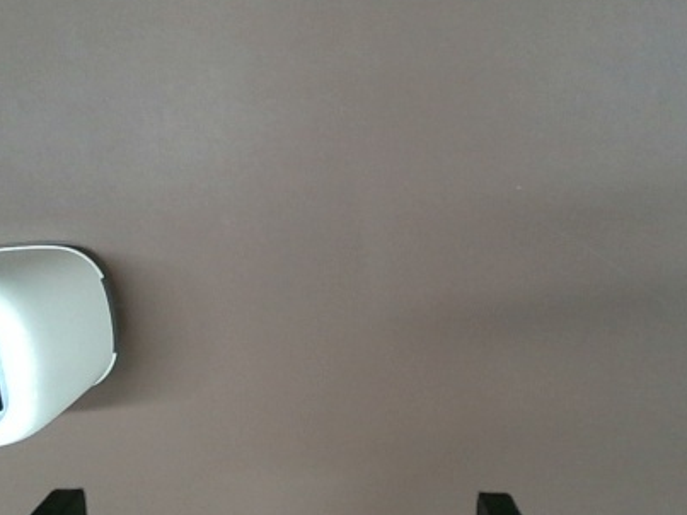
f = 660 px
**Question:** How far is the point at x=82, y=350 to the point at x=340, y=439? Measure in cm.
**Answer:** About 24.9cm

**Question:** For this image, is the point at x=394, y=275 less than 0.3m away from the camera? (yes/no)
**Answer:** No

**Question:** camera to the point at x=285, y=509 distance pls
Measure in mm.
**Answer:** About 631mm

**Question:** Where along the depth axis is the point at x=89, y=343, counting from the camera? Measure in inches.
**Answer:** About 21.2in

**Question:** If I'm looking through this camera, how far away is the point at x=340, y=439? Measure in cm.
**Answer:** About 62.2cm

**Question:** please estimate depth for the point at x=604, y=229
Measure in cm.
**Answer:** About 59.5cm

